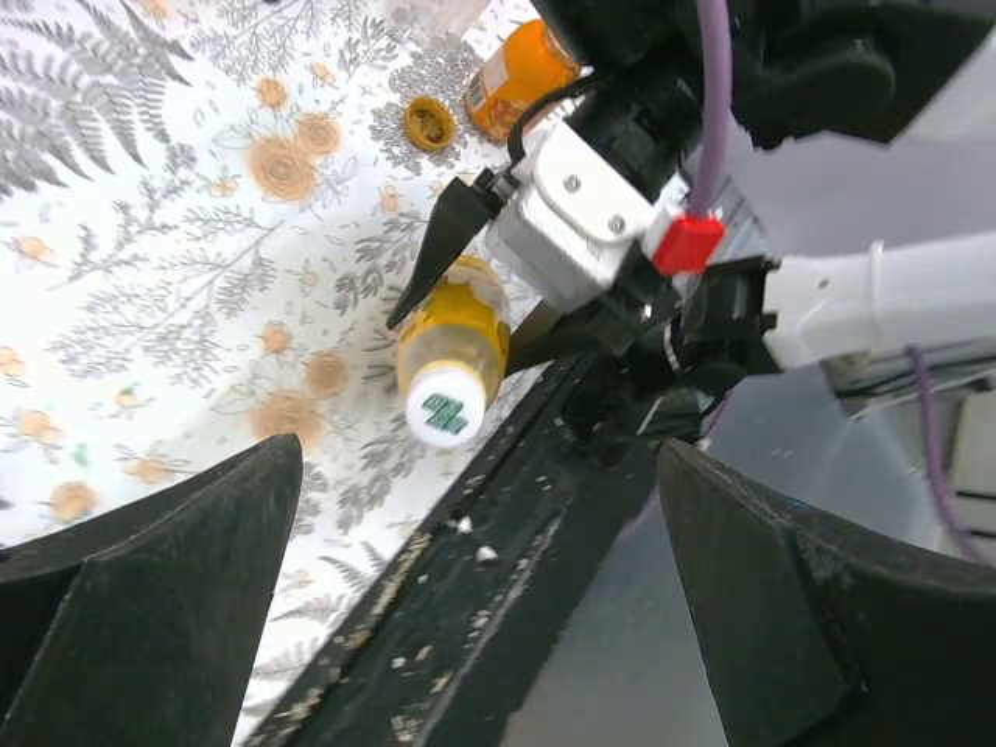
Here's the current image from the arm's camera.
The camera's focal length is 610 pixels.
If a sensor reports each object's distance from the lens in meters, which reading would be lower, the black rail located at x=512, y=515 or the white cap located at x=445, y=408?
The white cap

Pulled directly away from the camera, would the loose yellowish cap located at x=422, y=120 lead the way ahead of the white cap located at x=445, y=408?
Yes

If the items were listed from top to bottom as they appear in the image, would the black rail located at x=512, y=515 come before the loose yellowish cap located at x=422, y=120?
No

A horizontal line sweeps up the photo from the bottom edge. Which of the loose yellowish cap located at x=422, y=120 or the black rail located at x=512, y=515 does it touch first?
The black rail

